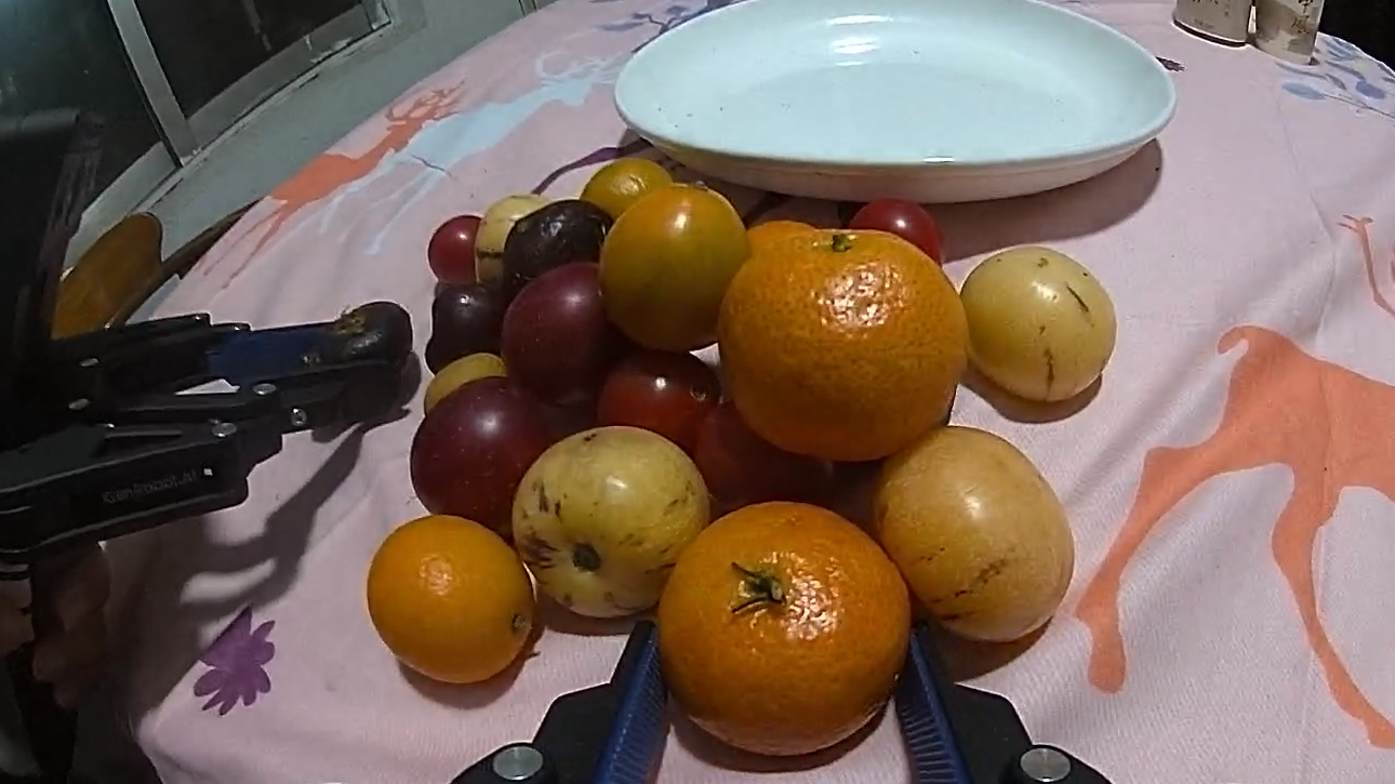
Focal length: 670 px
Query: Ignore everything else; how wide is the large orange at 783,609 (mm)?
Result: Approximately 41 mm.
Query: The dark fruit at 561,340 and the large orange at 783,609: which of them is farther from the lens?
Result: The dark fruit sits farther back.
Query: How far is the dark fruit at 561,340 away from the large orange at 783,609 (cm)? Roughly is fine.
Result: Close to 9 cm.
